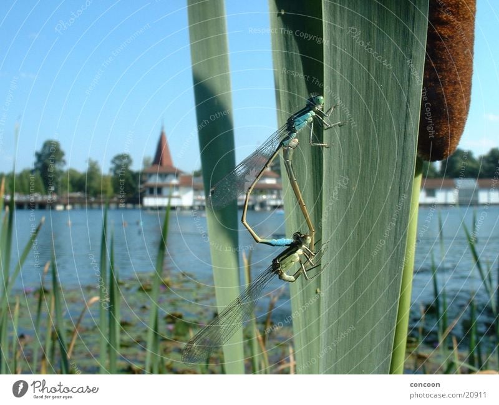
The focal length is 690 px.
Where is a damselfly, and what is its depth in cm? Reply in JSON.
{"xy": [264, 161], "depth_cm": 10.8}
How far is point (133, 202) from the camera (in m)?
0.126
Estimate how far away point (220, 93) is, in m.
0.099
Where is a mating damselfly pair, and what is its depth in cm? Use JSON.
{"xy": [293, 245], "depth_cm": 10.6}
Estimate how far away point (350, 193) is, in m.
0.097
